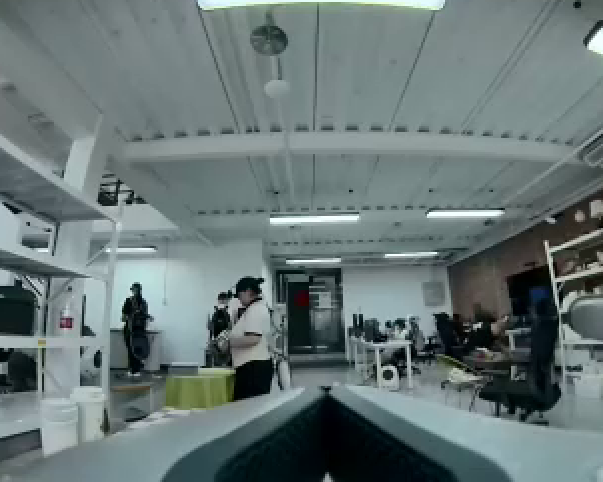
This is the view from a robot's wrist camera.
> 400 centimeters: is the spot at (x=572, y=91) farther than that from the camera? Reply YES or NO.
NO.
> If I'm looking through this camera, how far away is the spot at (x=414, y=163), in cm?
Approx. 324.8 centimeters.
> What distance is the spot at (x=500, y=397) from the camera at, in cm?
Approx. 204.8 centimeters.
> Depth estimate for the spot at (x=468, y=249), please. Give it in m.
Approx. 5.124 meters.
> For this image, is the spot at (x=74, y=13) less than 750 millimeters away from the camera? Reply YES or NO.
NO.
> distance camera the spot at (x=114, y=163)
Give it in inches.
Approx. 106.4 inches.
